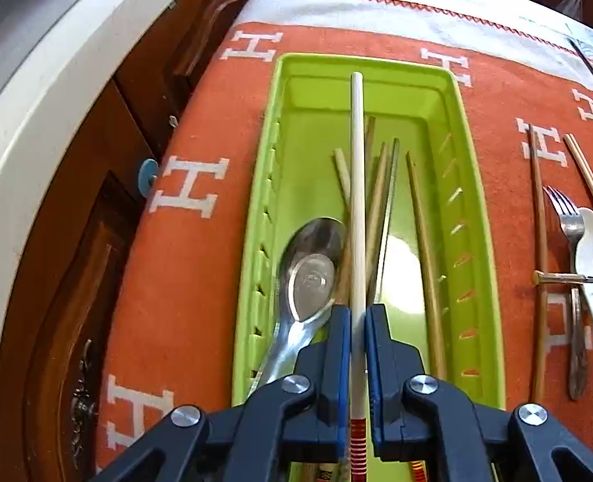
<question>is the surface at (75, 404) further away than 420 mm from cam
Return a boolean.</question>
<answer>false</answer>
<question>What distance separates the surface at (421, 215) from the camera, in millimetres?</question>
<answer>The surface at (421, 215) sits 206 mm from the camera.</answer>
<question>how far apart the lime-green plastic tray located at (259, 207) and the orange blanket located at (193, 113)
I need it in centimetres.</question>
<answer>The lime-green plastic tray located at (259, 207) and the orange blanket located at (193, 113) sit about 12.7 cm from each other.</answer>
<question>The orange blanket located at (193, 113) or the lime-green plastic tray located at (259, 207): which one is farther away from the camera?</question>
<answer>For the orange blanket located at (193, 113) versus the lime-green plastic tray located at (259, 207), the deeper object is the orange blanket.</answer>
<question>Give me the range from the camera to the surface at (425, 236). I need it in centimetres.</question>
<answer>In this image, the depth of the surface at (425, 236) is roughly 20.1 cm.</answer>
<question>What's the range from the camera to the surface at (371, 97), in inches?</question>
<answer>The surface at (371, 97) sits 9.0 in from the camera.</answer>
